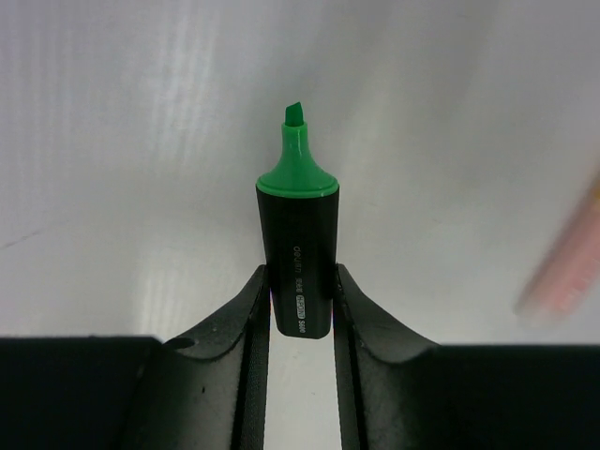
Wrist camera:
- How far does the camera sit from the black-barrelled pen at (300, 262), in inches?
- 5.2 inches
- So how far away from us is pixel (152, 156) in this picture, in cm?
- 14.8 centimetres
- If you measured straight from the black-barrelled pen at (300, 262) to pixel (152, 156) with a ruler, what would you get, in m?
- 0.075 metres
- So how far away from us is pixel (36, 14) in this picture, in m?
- 0.121 metres
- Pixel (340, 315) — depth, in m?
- 0.105 metres
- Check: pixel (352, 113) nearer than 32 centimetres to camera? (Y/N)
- Y
